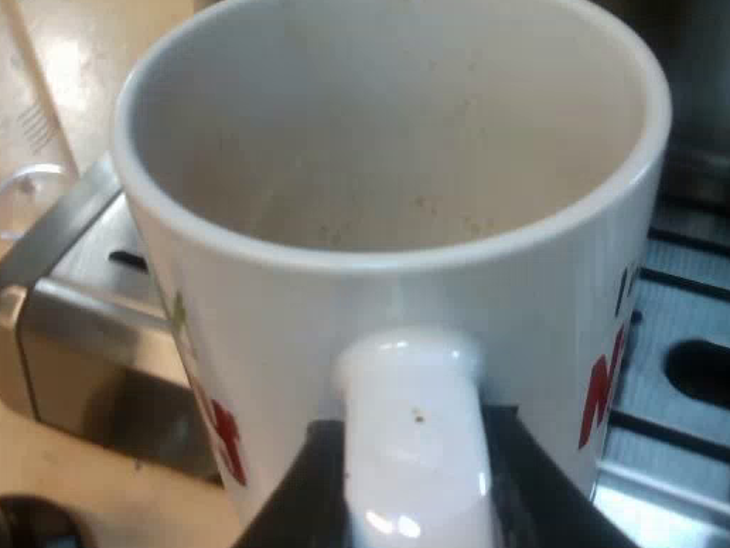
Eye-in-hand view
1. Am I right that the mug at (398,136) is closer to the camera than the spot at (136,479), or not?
Yes.
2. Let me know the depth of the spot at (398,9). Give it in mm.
158 mm from the camera.
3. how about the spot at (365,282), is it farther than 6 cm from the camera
Yes.
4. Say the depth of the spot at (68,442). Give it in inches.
The spot at (68,442) sits about 11.1 in away.
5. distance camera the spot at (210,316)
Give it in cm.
The depth is 12.0 cm.
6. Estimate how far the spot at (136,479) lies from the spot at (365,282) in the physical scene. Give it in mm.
Best guess: 191 mm.
